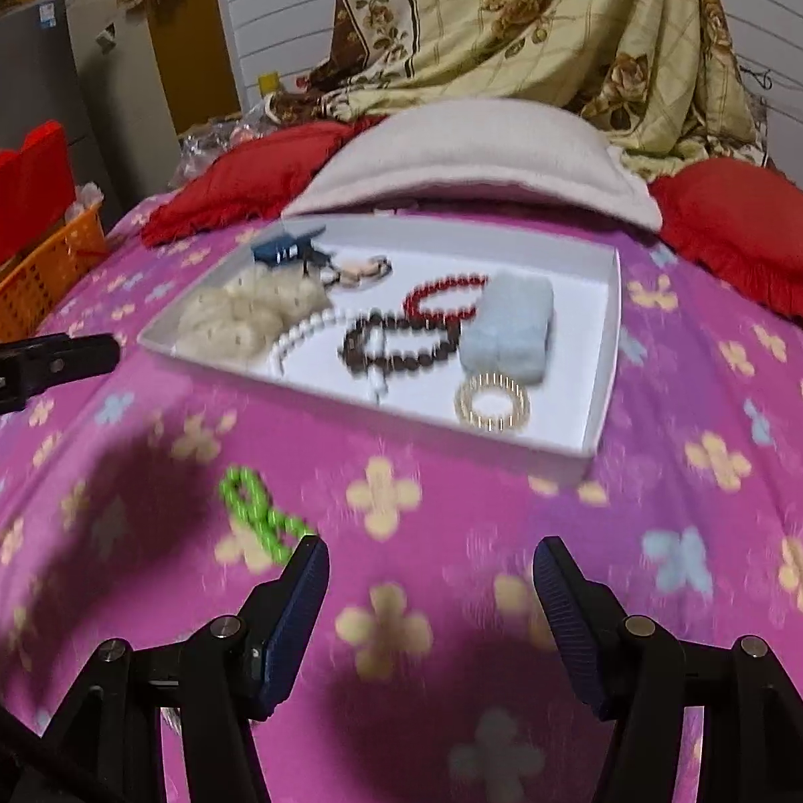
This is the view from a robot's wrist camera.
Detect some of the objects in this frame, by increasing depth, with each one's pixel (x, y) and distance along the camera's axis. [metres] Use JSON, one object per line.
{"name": "green bead bracelet", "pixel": [243, 492], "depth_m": 0.207}
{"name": "white shallow box", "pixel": [559, 441], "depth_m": 0.211}
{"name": "light blue cloth bundle", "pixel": [508, 334], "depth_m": 0.215}
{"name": "gold bracelet", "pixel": [519, 415], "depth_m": 0.218}
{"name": "dark brown bead bracelet", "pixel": [352, 352], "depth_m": 0.251}
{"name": "white bead bracelet", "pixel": [306, 328], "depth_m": 0.280}
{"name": "red bead bracelet", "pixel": [412, 309], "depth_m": 0.282}
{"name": "blue hair claw clip", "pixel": [285, 249], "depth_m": 0.316}
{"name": "white pillow", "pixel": [490, 148], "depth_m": 0.345}
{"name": "red pillow", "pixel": [256, 179], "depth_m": 0.456}

